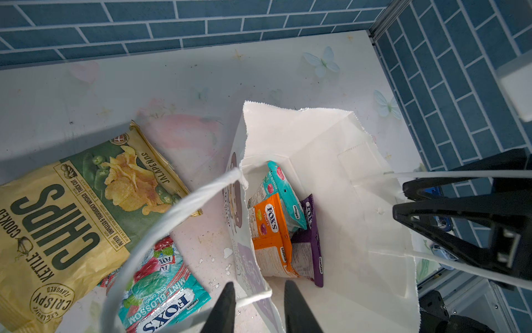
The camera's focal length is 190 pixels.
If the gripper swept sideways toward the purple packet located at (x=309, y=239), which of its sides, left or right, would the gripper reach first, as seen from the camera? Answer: left
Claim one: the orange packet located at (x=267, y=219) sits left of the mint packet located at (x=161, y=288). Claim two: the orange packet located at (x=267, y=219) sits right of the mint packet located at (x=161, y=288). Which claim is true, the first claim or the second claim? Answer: the second claim
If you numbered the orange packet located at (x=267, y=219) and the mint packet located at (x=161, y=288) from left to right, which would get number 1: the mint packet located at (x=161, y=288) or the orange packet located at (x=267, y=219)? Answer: the mint packet
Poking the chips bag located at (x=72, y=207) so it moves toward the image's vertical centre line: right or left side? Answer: left
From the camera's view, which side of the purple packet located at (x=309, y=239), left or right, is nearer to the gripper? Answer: left
